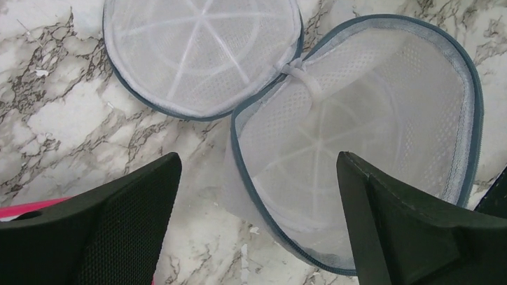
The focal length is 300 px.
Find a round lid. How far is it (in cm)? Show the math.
Location: (203, 22)
Endpoints: (103, 34), (300, 34)
Size in pixels = 300 - 103 = 197 px
Physical size ≈ 16.8 cm
Distance = focal length * physical size / size in pixels = 300 * 16.8 / 197 = 25.6 cm
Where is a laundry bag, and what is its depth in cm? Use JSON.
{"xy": [376, 97], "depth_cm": 30.0}
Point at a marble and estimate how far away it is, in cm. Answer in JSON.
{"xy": [66, 134], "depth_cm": 24.5}
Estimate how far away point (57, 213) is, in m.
0.075
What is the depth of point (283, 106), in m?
0.218
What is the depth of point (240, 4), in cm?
27.8
